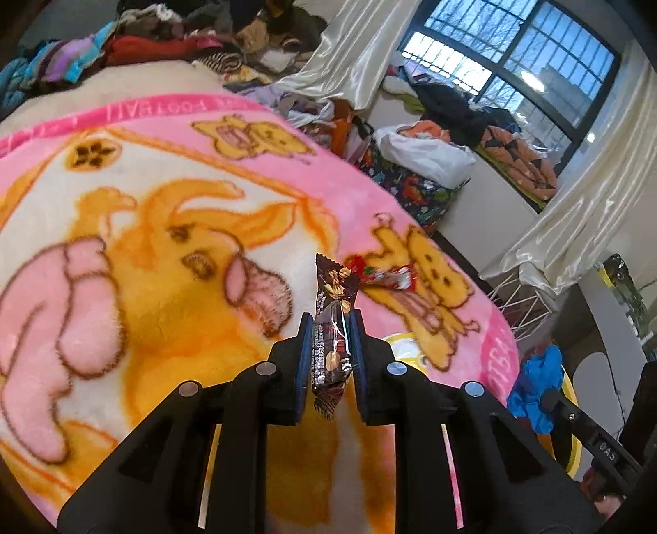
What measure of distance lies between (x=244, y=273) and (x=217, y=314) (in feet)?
0.150

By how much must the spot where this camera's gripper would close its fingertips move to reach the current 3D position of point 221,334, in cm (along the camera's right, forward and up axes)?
(-6.8, 1.8, -1.2)

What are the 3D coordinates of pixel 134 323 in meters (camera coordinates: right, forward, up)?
(-0.121, 0.121, -0.039)

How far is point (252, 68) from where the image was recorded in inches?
43.43

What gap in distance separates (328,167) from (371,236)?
0.187 meters

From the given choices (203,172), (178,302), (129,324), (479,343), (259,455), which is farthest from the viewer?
(479,343)

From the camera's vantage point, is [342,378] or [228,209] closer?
[342,378]

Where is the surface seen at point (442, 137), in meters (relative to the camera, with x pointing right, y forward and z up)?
(0.534, 1.002, 0.579)

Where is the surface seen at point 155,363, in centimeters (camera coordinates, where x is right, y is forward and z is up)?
(-10.4, 11.7, -6.2)

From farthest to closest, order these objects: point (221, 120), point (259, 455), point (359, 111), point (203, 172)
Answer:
point (359, 111), point (221, 120), point (203, 172), point (259, 455)

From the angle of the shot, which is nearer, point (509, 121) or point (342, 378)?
point (342, 378)

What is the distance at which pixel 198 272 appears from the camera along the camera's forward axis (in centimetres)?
16.6

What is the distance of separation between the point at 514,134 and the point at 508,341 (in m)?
1.384

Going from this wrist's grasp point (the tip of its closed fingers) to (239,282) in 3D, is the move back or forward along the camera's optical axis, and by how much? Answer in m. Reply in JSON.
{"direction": "forward", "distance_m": 0.055}

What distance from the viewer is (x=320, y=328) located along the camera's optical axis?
0.111 m

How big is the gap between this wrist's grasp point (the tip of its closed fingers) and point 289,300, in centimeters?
5.8

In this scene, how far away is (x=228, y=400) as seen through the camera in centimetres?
6.1

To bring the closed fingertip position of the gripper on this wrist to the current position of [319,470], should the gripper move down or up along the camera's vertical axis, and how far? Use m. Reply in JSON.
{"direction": "down", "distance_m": 0.093}

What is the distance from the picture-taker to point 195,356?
13.2cm

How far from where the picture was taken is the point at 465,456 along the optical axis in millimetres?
46

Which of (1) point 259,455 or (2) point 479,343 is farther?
(2) point 479,343

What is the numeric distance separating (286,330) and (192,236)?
0.386 feet

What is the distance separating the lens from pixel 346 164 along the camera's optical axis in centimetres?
46.7

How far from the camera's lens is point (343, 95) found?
1324 millimetres

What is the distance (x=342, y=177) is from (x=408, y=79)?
1.697 m

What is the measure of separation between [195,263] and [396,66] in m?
2.102

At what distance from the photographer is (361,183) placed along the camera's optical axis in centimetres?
41.1
